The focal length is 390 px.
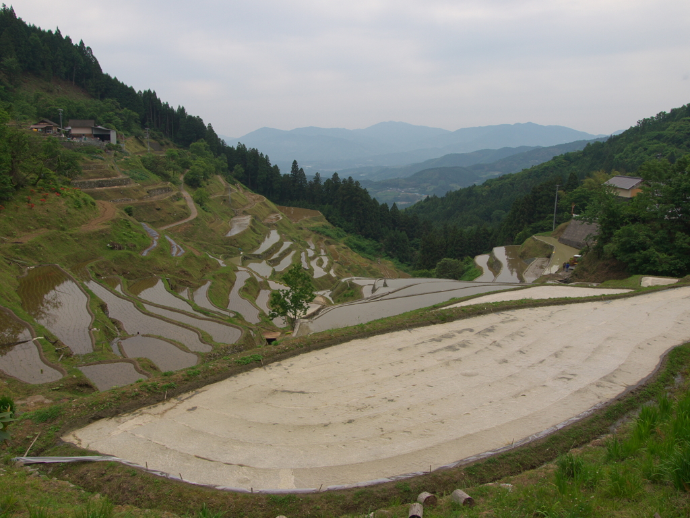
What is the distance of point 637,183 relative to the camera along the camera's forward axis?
46.7 metres

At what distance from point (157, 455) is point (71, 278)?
19.4 m

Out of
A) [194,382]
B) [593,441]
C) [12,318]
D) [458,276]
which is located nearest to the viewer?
[593,441]

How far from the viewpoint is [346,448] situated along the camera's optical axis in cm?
757

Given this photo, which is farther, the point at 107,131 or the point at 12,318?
the point at 107,131

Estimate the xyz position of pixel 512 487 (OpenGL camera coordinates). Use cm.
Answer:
(271, -370, -630)

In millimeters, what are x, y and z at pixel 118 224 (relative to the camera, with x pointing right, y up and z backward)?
(-18659, 2856, -32031)

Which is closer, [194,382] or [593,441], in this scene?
[593,441]

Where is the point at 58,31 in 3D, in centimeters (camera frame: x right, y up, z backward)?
(-5690, 4513, -7725)

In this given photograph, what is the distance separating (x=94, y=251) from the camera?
2791 centimetres

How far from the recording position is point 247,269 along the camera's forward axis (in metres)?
40.5

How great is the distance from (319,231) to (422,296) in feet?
169

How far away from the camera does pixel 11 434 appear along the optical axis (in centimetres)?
742

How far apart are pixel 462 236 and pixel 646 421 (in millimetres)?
57472

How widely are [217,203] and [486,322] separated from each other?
177 feet

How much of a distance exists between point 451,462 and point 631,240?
2392 centimetres

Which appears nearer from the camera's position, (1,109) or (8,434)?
(8,434)

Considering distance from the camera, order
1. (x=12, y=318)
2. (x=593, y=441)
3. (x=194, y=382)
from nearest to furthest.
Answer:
(x=593, y=441) → (x=194, y=382) → (x=12, y=318)

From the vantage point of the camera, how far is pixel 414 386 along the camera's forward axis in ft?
32.4

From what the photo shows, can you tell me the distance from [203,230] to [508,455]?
46272mm

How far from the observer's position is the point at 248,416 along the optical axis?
8.62 meters

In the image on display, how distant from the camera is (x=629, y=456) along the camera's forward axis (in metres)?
6.49

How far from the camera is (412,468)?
706 centimetres
